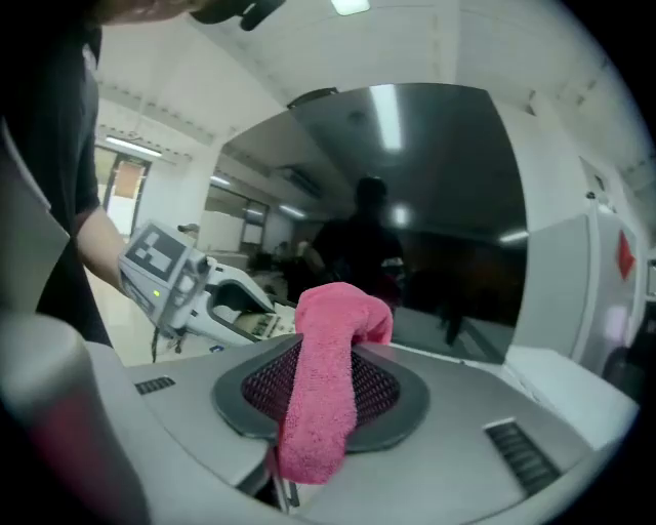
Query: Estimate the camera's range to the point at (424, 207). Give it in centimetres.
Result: 27.5
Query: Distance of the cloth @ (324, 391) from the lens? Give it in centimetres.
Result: 7.2
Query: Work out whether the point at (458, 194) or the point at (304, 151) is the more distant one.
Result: point at (304, 151)
